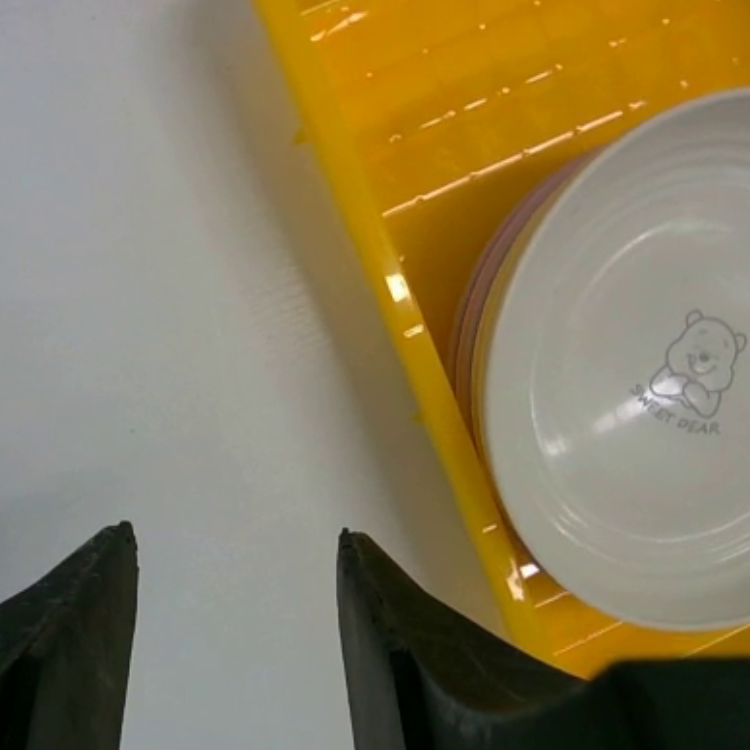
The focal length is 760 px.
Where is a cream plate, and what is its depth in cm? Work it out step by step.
Location: (687, 379)
Endpoints: (685, 105), (685, 629)
Size in pixels = 629 - 105 = 524 px
True size ≈ 18.8 cm
Depth = focal length · true size / size in pixels = 760 · 18.8 / 524 = 27.3 cm
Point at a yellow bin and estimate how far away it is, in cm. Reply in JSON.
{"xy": [443, 95], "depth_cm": 31.7}
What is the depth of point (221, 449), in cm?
33.0
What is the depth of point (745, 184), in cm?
26.9
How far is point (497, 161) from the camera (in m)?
0.324
